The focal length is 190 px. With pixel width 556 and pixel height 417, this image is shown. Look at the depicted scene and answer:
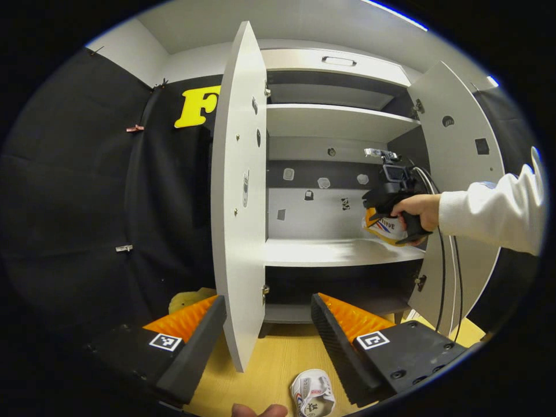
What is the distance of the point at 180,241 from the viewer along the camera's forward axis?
810 millimetres

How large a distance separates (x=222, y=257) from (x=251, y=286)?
0.146 meters

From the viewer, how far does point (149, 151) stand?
2.528 feet

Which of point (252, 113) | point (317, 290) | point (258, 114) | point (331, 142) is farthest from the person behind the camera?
point (331, 142)

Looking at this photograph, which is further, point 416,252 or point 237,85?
point 416,252

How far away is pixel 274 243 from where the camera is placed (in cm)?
60.6

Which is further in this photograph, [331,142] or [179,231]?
[179,231]

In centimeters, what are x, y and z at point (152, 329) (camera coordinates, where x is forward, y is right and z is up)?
(7.0, -7.7, -8.6)

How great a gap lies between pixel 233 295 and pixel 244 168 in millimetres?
179

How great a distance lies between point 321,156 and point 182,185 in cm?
64.8

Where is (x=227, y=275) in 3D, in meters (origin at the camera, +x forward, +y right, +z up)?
(0.177, -0.052, -0.079)

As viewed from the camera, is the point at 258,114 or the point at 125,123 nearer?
the point at 258,114

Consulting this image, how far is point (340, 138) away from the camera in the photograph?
2.146 feet

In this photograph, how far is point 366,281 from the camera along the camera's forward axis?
23.45 inches

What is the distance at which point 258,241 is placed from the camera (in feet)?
1.125

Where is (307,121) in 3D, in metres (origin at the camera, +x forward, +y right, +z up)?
(0.514, 0.094, 0.305)

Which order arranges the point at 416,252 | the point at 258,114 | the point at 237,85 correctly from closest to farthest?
1. the point at 237,85
2. the point at 258,114
3. the point at 416,252

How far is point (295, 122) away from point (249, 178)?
1.239 ft

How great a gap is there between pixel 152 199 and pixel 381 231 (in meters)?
0.986

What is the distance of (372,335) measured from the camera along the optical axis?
68 millimetres

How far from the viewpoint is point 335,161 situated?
26.21 inches

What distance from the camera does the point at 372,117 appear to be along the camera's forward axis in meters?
0.432

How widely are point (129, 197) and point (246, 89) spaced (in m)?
0.869
